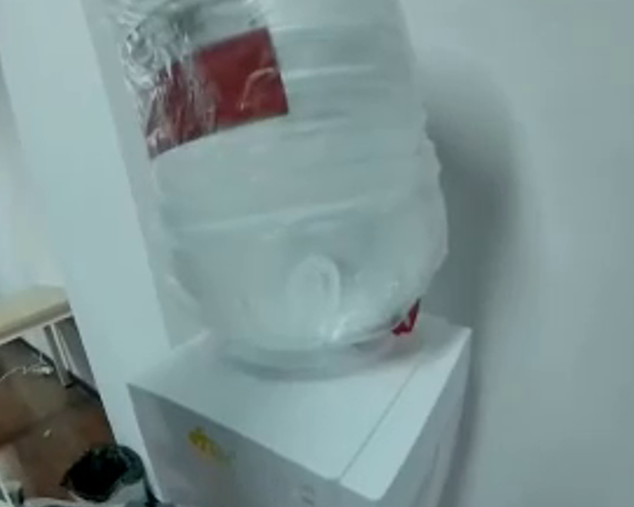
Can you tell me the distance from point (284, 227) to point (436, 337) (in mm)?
232

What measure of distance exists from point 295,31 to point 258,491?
13.38 inches

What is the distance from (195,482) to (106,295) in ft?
1.854

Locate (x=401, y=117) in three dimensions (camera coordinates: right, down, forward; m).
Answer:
(0.061, -0.093, 0.263)

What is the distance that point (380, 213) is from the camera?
26.2 centimetres

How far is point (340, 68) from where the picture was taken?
237 millimetres

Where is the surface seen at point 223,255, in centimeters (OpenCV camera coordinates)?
(-7.0, 0.0, 27.1)

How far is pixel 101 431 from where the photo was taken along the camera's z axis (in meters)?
1.385

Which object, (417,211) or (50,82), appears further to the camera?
(50,82)

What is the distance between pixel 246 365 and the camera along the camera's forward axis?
343mm

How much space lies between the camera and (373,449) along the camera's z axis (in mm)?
242

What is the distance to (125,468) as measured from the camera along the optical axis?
0.895 m

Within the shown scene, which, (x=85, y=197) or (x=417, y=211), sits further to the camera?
(x=85, y=197)

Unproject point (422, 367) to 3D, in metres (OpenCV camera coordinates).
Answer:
(0.102, 0.101, 0.339)

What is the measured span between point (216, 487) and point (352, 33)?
0.390m

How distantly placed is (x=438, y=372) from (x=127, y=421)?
3.056 feet

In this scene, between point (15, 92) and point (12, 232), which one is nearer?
point (15, 92)

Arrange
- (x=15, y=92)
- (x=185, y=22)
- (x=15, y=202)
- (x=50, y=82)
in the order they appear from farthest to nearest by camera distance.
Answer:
(x=15, y=202) > (x=15, y=92) > (x=50, y=82) > (x=185, y=22)

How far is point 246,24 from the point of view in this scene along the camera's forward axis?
0.218 meters

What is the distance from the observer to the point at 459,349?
1.246ft

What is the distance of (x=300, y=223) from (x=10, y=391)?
2679mm

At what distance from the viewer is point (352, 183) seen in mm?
250

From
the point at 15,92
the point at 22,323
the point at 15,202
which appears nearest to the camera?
the point at 15,92
